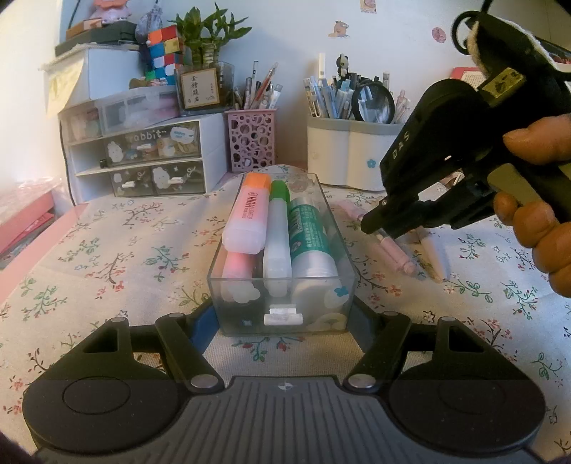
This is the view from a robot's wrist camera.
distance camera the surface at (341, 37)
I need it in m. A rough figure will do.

Roughly 0.34m from the viewpoint.

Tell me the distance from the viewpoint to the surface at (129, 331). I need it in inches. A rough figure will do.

I'd estimate 3in.

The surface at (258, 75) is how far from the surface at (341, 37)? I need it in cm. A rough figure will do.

Somewhere around 15cm.

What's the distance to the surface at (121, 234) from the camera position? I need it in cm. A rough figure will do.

It's roughly 24cm from the lens.

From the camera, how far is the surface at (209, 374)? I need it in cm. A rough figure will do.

Around 6cm.

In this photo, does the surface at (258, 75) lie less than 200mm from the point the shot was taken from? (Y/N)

N

